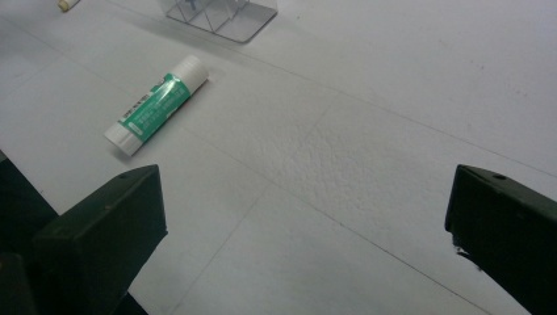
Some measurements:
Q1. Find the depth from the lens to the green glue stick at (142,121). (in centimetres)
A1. 21.8 centimetres

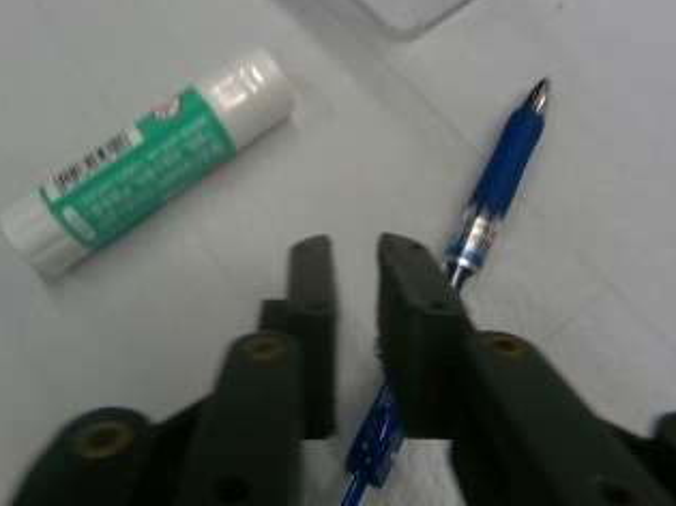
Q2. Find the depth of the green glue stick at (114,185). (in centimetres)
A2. 14.0 centimetres

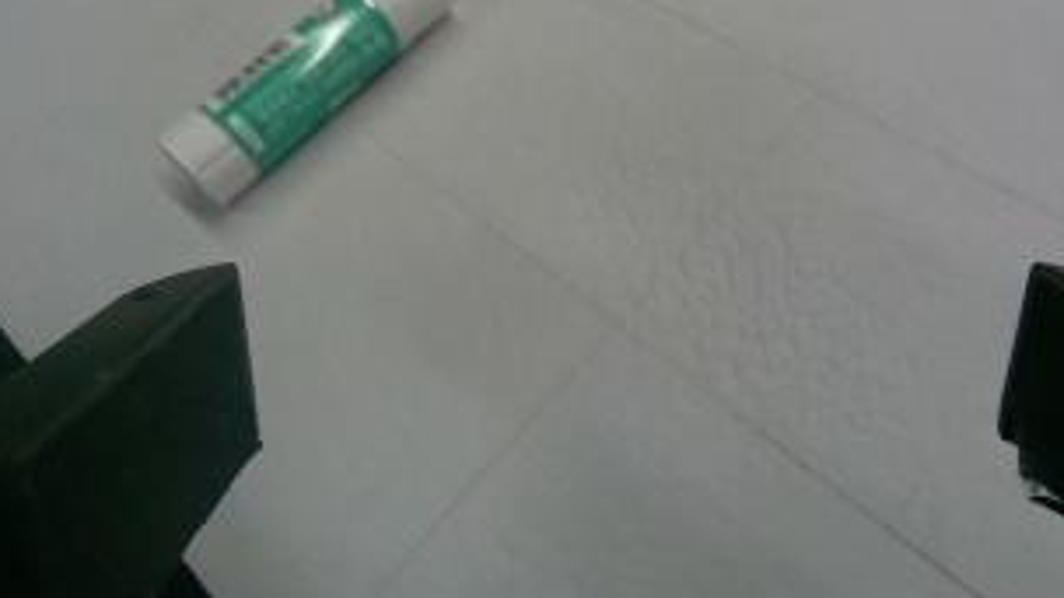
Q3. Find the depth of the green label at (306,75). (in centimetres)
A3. 21.4 centimetres

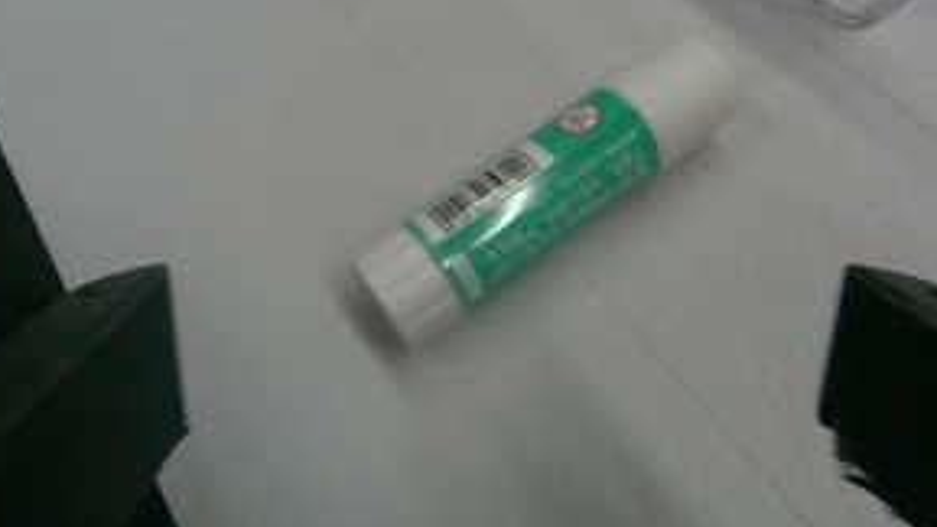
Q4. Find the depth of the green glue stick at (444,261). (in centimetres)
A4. 14.9 centimetres

